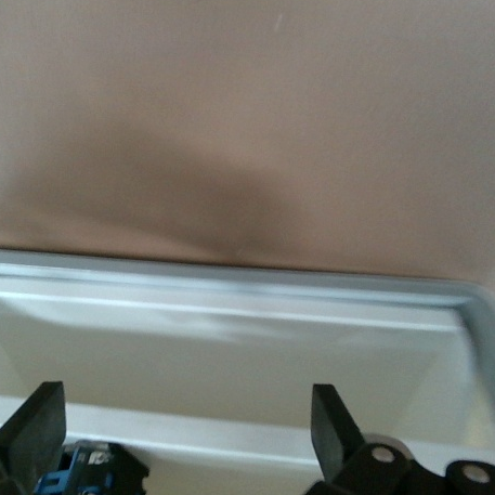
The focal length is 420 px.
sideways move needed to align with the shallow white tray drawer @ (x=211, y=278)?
9 mm to the right

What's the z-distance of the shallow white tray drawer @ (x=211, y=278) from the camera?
211 mm

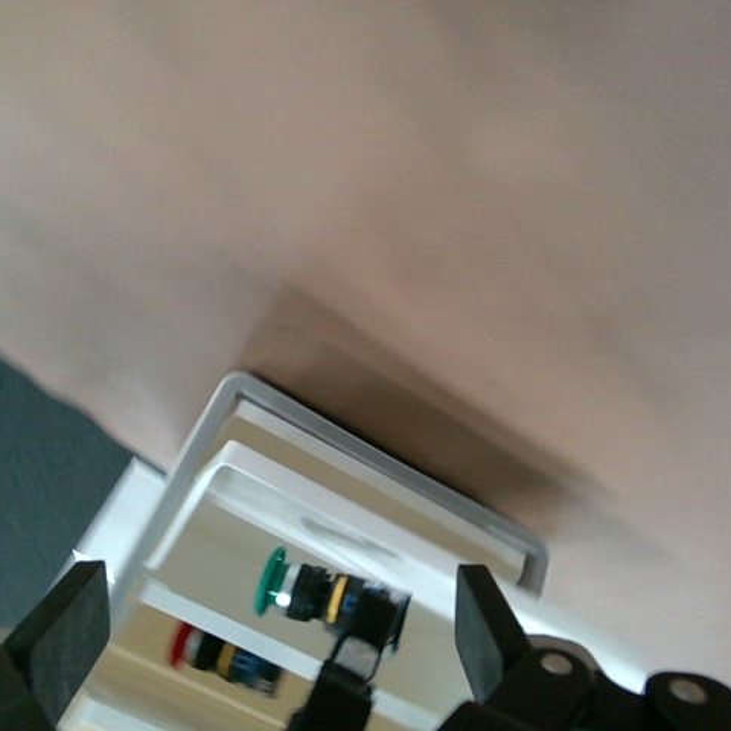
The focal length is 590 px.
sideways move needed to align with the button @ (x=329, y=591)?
16 mm to the right

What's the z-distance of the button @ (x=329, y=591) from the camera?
285 mm

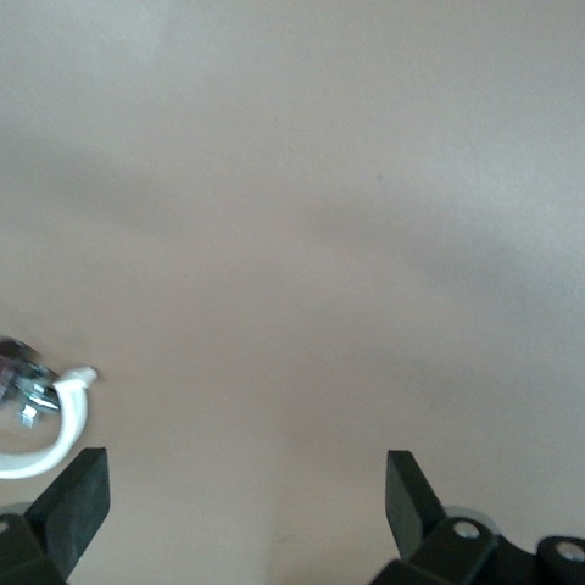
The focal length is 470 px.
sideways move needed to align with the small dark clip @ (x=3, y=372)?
231 mm to the left

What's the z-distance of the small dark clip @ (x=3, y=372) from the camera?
413 mm

